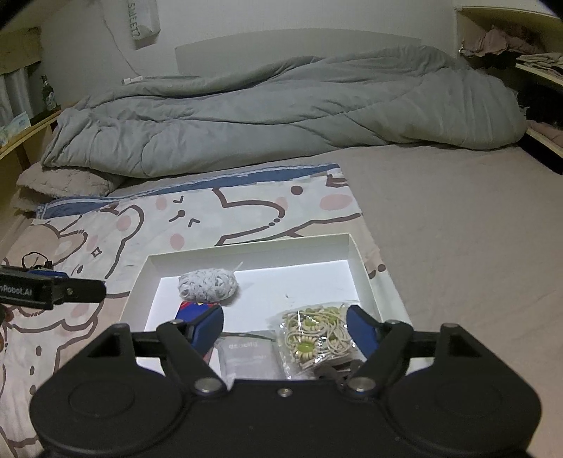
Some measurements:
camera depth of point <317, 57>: 86.7 cm
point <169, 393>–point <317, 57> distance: 115.0 cm
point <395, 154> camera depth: 67.5 cm
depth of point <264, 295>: 35.4 cm
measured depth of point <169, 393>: 4.8 cm
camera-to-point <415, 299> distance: 33.2 cm
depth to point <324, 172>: 55.1 cm
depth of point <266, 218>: 49.4 cm
